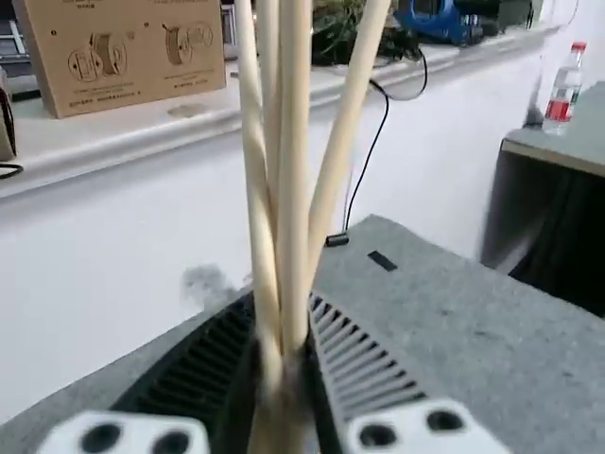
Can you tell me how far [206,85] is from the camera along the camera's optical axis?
1.628ft

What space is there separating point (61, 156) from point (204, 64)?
0.656ft

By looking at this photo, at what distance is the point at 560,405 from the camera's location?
1.438 feet

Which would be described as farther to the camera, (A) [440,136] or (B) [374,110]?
(A) [440,136]

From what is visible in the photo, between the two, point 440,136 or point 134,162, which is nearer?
point 134,162

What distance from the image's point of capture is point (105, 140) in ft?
1.240

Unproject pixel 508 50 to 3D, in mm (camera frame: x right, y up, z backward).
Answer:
(421, 359, -880)

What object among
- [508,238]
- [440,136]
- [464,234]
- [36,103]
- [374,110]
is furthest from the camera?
[508,238]

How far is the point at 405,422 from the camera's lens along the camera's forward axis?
0.076 metres

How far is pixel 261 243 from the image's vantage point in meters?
0.113

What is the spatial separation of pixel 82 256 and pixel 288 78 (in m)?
0.392

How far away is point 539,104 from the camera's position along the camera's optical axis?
1079 mm

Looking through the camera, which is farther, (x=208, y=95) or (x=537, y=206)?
(x=537, y=206)

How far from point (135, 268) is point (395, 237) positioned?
1.345 feet

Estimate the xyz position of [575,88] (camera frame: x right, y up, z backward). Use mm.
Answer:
(615, 310, -966)

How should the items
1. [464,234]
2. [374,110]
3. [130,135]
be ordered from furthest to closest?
[464,234] > [374,110] > [130,135]

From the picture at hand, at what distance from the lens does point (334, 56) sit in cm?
59.7

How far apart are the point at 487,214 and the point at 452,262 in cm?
57.1

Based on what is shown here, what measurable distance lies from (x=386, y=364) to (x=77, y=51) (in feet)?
1.402

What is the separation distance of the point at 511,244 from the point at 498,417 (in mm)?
1065

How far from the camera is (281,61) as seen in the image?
0.104 m

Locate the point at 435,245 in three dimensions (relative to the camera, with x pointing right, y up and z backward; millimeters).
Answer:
(212, -31, -683)

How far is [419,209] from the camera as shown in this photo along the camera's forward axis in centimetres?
87.2
